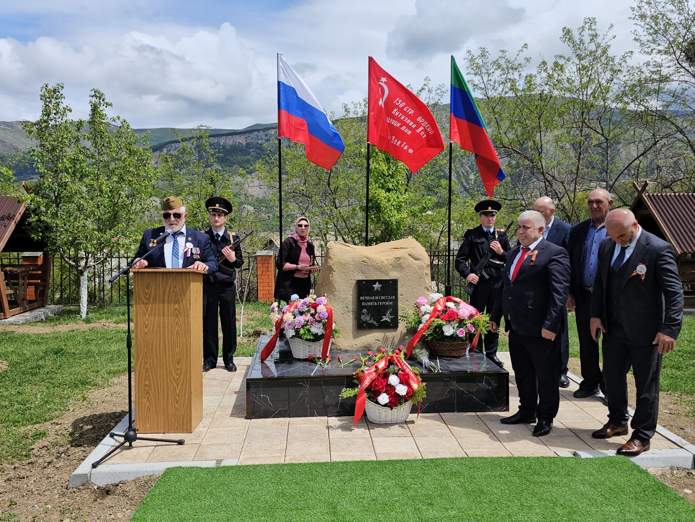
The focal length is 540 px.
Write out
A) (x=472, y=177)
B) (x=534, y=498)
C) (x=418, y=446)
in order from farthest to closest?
(x=472, y=177)
(x=418, y=446)
(x=534, y=498)

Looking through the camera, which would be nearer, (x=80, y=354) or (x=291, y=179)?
(x=80, y=354)

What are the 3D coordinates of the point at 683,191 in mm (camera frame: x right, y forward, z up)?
(11246, 17782, 2312)

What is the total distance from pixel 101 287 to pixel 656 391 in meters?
13.0

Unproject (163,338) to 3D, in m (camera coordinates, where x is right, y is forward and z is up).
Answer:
(-1.51, 4.55, -0.64)

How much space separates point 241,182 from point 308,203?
5104 mm

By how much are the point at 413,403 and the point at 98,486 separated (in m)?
2.64

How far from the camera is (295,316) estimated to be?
5.72 m

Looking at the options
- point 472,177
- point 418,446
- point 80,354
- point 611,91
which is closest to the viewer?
point 418,446

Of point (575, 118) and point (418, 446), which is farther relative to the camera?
point (575, 118)

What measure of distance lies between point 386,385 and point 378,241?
948 centimetres

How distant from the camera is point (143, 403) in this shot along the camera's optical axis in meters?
4.61

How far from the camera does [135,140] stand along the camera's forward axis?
1307cm

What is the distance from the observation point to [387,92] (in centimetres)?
686

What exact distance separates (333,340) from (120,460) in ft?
8.32

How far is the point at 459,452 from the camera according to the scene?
4.22 m

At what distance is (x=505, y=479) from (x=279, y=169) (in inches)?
159

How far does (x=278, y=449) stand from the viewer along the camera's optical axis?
14.2ft

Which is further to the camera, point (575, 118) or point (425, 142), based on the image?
point (575, 118)

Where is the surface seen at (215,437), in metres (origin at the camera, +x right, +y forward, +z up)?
(-1.10, 4.62, -1.48)

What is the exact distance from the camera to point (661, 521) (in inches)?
122

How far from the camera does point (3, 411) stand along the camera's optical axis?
18.7 feet

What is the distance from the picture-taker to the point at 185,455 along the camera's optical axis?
13.9 ft
